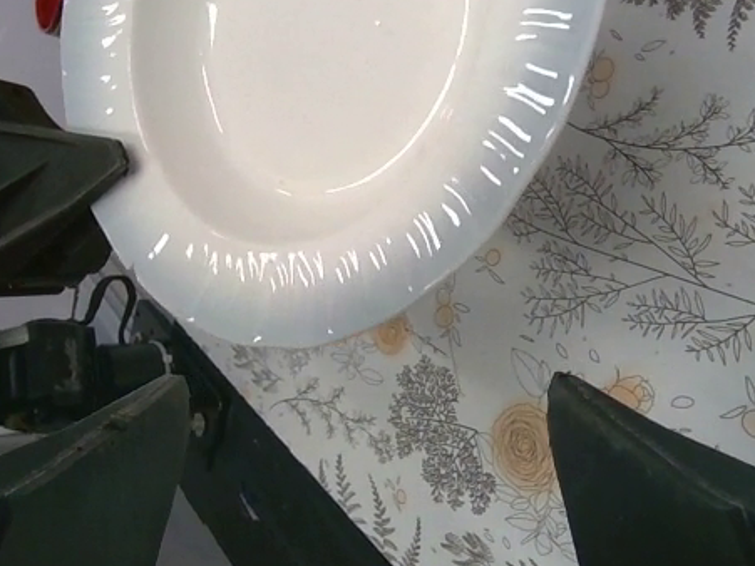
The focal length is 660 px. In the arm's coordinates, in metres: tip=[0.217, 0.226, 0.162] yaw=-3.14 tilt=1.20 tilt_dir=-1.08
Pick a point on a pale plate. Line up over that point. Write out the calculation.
Pale plate: at (333, 77)
Spot straight below the gripper: (677, 378)
Gap right in the picture ≈ -0.046 m
Gap up in the picture ≈ 0.096 m
Picture right, in the arm's axes = (cos(yaw), sin(yaw)) = (cos(-3.14), sin(-3.14)) = (-1.000, -0.002)
Picture up, in the arm's axes = (-sin(yaw), cos(yaw)) = (0.002, -1.000)
Move = gap right * picture right + gap up * picture up = -0.046 * (-1.000, -0.002) + 0.096 * (0.002, -1.000) = (0.046, -0.096) m
New position = tip + move = (0.217, 0.226) + (0.046, -0.096) = (0.263, 0.130) m
Distance to move = sqrt(0.046^2 + (-0.096)^2) = 0.106 m
Lined up to begin with (within 0.02 m)? 0.106 >= 0.02, so no
